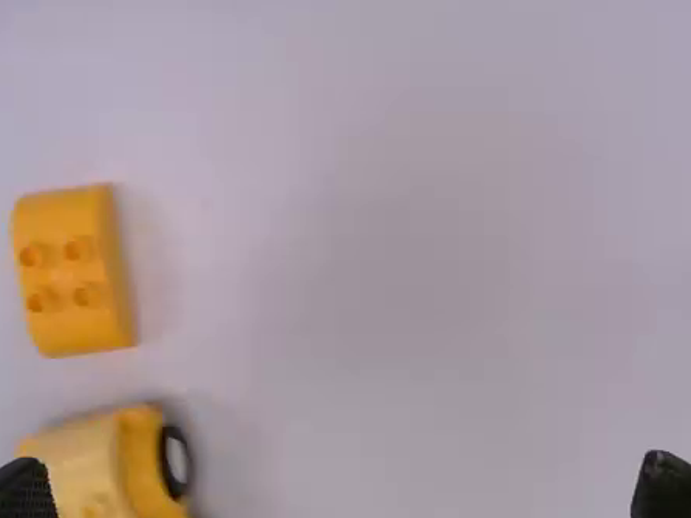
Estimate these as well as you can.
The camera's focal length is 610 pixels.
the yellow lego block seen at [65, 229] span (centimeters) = 5.8
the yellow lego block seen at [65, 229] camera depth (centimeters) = 20.7
